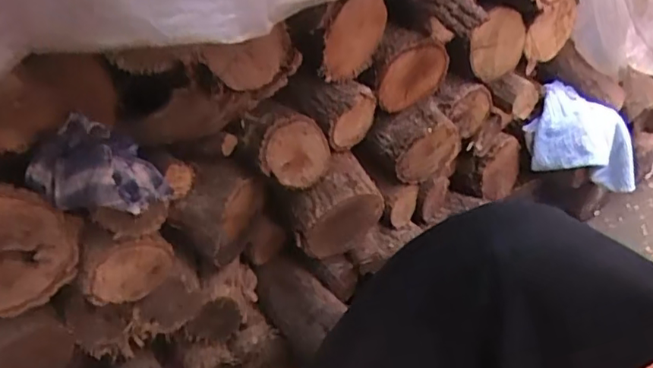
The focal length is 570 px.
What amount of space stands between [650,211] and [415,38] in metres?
0.626

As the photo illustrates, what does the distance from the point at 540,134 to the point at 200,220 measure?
52.0cm

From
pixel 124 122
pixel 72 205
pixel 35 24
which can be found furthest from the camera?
pixel 124 122

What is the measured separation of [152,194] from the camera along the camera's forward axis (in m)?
0.517

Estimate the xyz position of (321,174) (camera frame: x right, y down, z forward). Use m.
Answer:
(-0.006, -0.011, 0.670)

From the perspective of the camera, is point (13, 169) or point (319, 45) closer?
point (13, 169)

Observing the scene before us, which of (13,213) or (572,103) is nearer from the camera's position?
(13,213)

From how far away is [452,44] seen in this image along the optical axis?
693 mm

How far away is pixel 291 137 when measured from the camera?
24.71 inches

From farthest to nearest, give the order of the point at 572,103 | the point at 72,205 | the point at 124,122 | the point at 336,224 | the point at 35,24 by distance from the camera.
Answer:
the point at 572,103 → the point at 336,224 → the point at 124,122 → the point at 72,205 → the point at 35,24

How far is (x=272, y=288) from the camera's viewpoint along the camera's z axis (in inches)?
28.55

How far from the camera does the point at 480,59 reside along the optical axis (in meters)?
0.724

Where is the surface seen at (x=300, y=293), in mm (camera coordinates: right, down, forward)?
(-32, 135, 703)

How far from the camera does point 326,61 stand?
0.638m

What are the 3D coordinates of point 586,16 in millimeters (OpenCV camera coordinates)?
(375, -241, 819)

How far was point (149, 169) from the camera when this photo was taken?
1.678 feet

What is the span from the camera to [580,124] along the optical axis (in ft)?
2.722

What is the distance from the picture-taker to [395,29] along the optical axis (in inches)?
25.56

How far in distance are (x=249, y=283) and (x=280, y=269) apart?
44 mm

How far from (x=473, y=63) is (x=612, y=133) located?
278mm

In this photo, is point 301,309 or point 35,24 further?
point 301,309

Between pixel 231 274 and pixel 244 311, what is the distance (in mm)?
54

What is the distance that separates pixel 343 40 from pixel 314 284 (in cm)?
30.0
